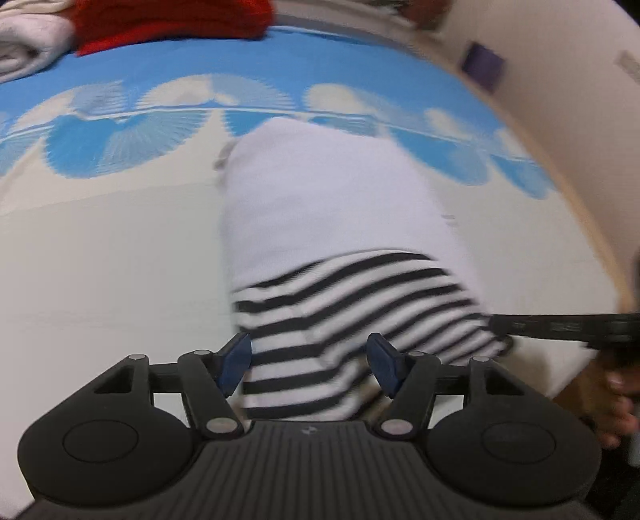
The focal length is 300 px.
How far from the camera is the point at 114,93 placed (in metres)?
0.393

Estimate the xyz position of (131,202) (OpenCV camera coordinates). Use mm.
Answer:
(-203, -73, 286)

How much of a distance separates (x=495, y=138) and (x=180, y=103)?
841mm

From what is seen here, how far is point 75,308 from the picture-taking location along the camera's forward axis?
209mm

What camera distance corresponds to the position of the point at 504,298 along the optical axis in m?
0.359

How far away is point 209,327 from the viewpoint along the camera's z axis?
240 millimetres

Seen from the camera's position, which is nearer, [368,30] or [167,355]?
[167,355]

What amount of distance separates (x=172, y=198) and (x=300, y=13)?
1.243 metres

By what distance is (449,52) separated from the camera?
1157mm

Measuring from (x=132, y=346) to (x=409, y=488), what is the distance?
24.0cm

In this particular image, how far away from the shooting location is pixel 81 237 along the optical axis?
24.6 centimetres

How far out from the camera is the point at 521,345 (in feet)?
1.081

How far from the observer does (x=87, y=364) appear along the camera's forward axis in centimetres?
19.0

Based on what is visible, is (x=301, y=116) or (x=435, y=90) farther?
(x=435, y=90)

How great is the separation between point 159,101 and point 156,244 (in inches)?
12.16

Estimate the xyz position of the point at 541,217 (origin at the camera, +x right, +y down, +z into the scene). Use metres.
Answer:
(0.535, -0.118, 0.545)

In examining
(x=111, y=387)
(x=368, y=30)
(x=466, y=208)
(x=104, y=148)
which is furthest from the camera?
(x=368, y=30)

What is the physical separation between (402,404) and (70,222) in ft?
1.159

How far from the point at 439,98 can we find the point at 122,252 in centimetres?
90.3

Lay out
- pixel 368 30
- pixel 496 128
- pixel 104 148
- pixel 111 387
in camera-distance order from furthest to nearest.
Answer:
pixel 368 30 → pixel 496 128 → pixel 104 148 → pixel 111 387

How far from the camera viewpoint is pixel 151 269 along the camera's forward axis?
0.831 ft

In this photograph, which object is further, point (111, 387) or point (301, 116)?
point (301, 116)

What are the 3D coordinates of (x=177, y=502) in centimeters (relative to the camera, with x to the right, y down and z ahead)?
(-2.3, 4.0, 3.5)
